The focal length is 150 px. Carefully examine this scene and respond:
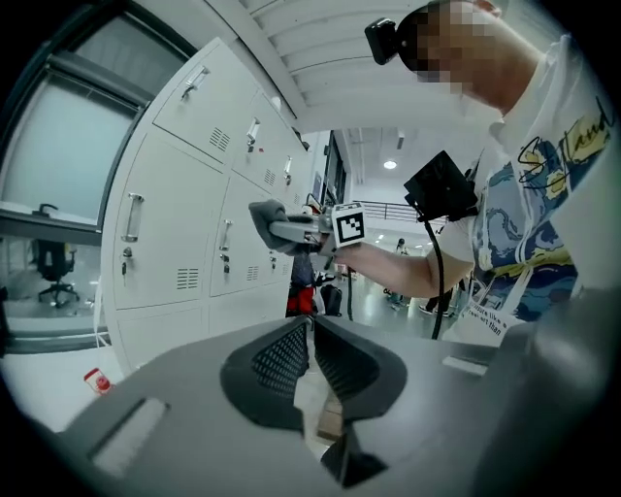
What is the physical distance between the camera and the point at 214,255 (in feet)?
1.421

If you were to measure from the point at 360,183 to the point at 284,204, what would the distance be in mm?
5718

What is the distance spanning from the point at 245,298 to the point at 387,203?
19.149 ft

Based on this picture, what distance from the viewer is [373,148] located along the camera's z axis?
4229 mm

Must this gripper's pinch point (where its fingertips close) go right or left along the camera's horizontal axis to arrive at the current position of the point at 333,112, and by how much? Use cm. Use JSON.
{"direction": "right", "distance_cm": 26.8}

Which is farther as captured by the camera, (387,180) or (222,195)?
(387,180)

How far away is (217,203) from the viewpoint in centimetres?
42.0

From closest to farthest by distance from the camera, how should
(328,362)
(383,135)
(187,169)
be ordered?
1. (328,362)
2. (187,169)
3. (383,135)

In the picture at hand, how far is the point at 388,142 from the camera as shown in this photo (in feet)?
12.509

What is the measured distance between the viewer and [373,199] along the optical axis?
534.4cm

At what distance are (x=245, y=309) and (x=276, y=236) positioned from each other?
0.460 m

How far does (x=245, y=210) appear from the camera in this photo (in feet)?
1.744

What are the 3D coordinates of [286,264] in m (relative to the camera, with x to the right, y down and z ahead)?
(-0.147, 0.112, 0.867)

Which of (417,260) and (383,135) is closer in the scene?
(417,260)

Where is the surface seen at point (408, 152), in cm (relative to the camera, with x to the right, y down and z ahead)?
(314.8, -303.1, 378.9)

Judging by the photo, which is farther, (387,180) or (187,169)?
(387,180)

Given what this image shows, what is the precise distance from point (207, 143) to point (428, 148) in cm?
551.1

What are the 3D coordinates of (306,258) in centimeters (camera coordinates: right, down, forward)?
(-4.5, 11.3, 128.5)

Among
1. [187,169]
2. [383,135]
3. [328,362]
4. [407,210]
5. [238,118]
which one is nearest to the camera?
[328,362]

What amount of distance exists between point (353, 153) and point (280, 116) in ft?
17.083

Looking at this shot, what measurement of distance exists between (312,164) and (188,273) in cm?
231.1

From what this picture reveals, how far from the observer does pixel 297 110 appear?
1468 mm

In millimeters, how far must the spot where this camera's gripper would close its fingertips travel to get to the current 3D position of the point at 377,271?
257

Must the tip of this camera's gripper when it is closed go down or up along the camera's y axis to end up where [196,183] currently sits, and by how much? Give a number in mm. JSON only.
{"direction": "up", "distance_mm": 233}

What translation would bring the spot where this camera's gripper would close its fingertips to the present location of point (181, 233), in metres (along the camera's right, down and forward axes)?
(-0.364, -0.088, 0.217)

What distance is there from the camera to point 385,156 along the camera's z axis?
4.330 m

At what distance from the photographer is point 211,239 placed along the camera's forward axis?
1.364ft
